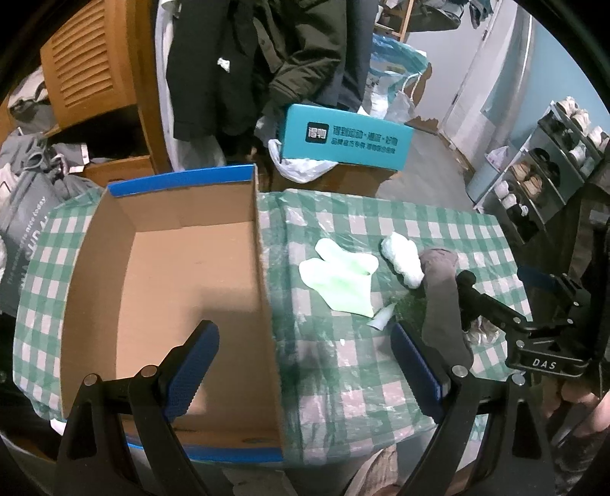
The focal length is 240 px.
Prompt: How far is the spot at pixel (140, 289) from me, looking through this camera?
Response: 27.9 centimetres

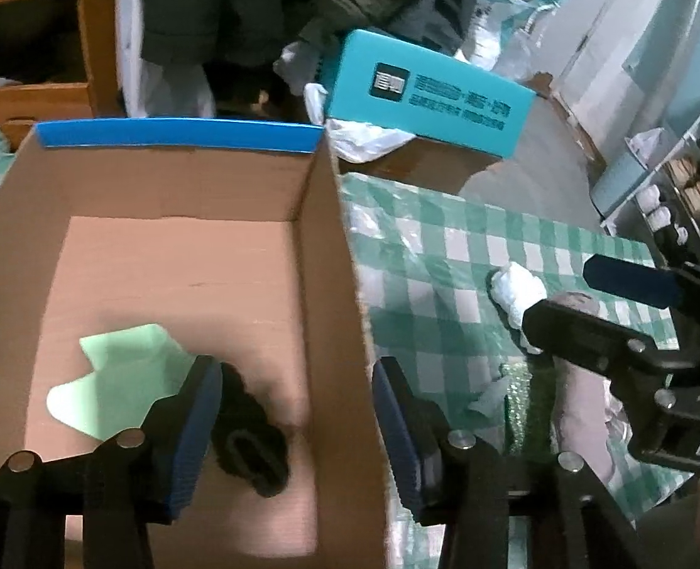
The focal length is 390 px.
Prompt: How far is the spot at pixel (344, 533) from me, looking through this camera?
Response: 18.6 centimetres

